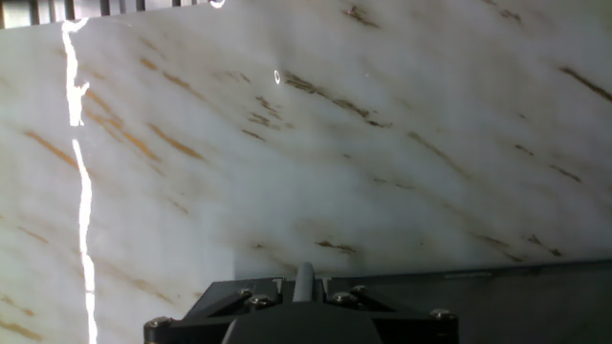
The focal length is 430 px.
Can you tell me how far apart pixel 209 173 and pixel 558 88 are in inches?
15.52

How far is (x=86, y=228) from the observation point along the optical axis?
1.608 feet

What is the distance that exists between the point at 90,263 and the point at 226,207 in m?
0.167

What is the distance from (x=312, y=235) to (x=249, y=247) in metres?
0.072

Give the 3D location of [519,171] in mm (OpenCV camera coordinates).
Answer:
(232, 4, 477)

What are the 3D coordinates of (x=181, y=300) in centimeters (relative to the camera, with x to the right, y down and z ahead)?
(-14.5, 15.0, 49.1)

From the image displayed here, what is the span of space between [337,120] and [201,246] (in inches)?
8.17

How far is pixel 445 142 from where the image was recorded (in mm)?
477

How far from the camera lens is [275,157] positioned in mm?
482

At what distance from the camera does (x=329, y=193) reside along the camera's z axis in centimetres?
48.2

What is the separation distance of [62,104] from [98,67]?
0.190ft

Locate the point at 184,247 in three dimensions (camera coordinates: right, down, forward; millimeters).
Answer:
(-141, 90, 488)

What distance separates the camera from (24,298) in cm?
49.5

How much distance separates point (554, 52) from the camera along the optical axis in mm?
471

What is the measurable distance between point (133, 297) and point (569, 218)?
0.494 meters

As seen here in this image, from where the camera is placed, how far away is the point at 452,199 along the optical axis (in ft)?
1.574

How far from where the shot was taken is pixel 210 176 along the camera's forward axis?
1.588 ft

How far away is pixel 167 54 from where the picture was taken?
0.480 meters
